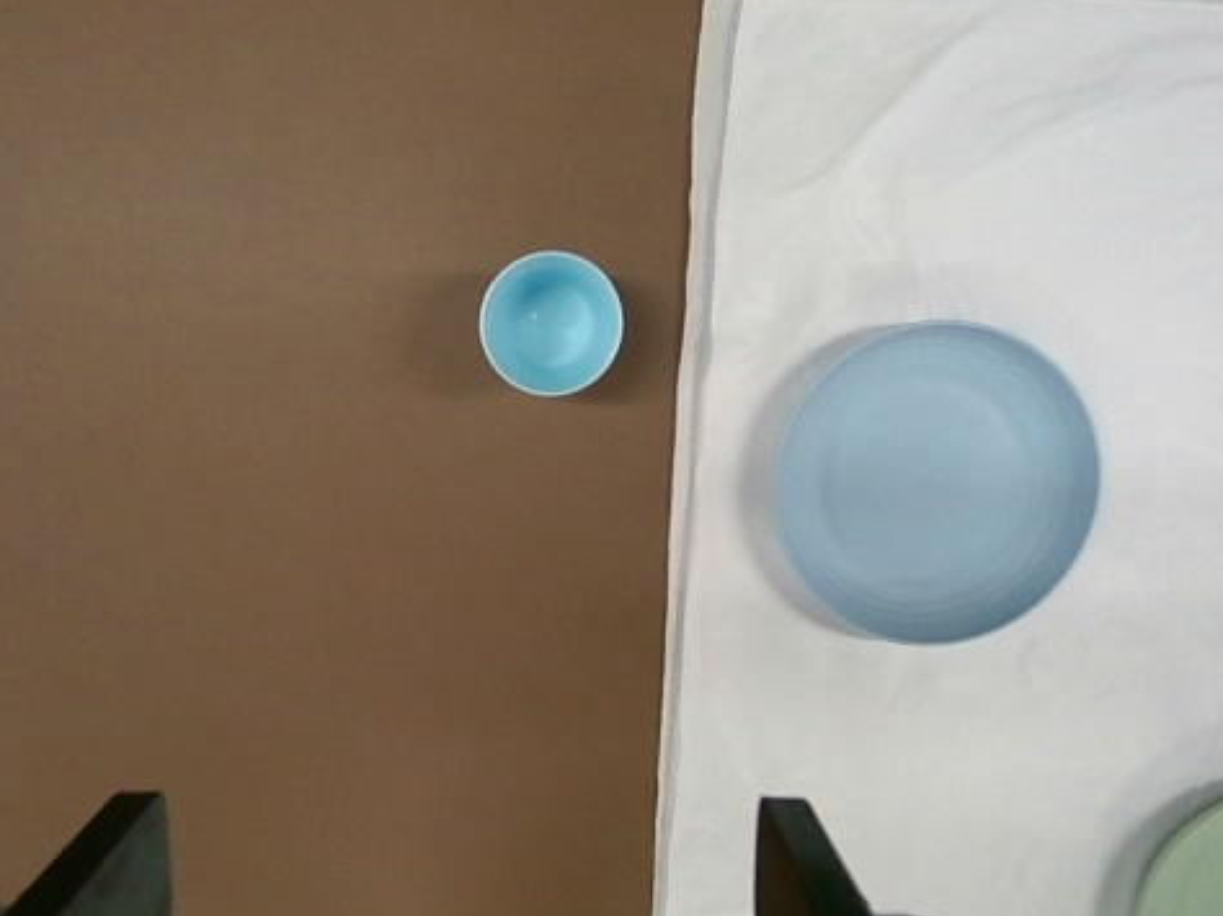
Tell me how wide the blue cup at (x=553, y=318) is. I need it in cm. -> 8.3
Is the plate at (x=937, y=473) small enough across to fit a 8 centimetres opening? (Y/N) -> N
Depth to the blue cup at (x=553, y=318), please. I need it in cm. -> 60.7
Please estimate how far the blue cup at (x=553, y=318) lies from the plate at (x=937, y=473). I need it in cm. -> 25.6
